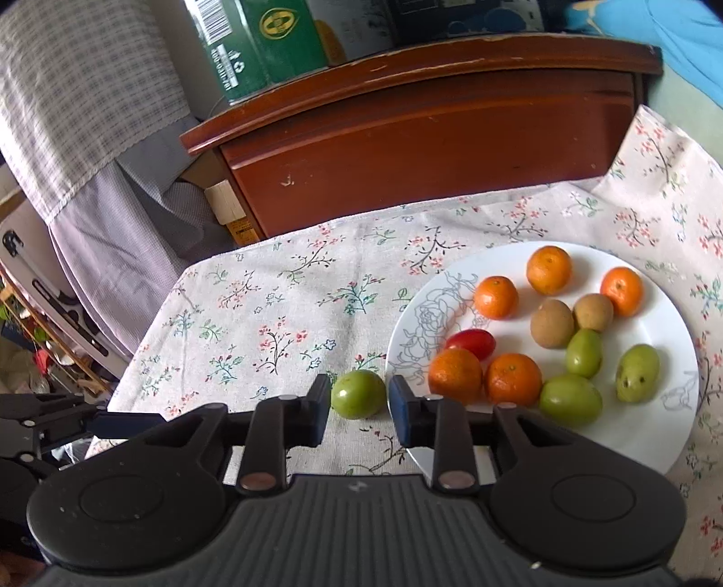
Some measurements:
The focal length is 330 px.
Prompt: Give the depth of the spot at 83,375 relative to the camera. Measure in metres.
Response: ~0.722m.

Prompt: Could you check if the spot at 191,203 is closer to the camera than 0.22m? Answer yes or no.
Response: No.

